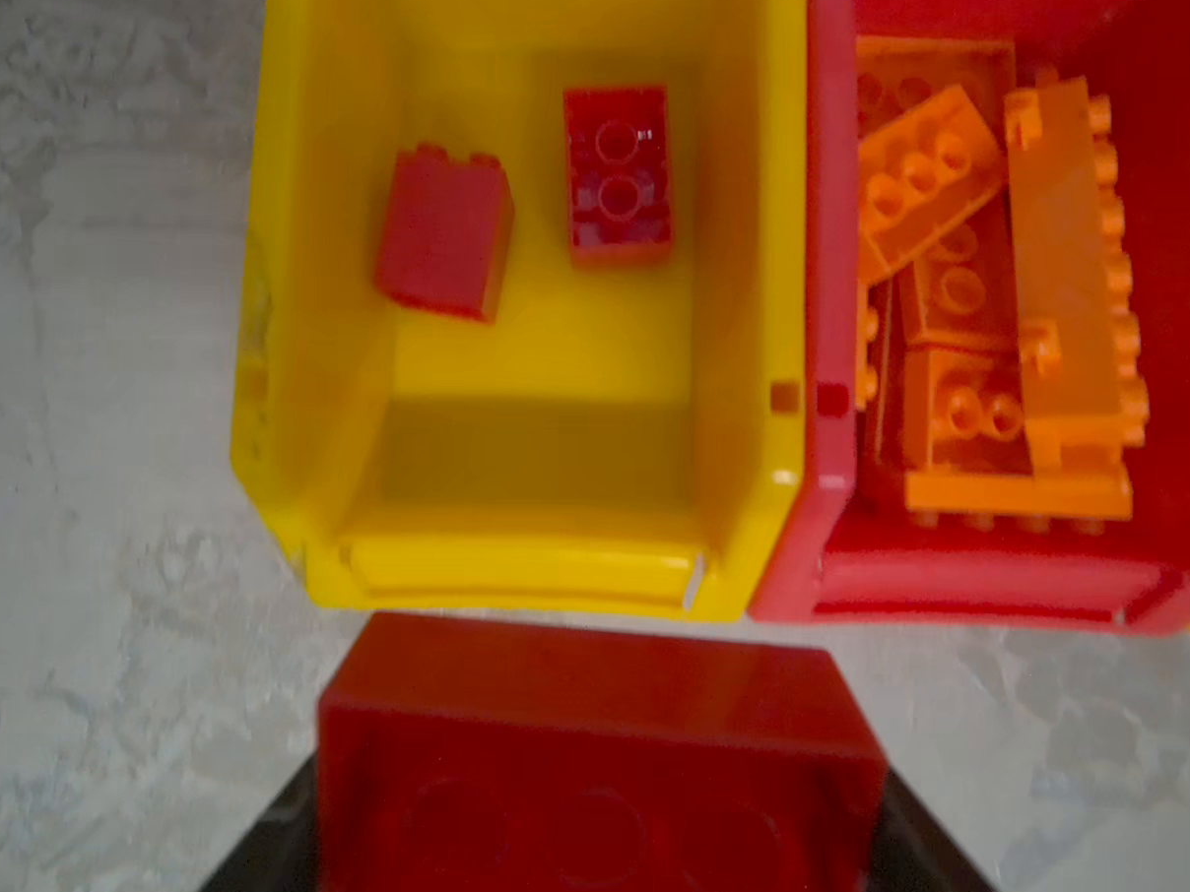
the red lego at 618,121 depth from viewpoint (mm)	200
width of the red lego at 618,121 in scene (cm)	3.0
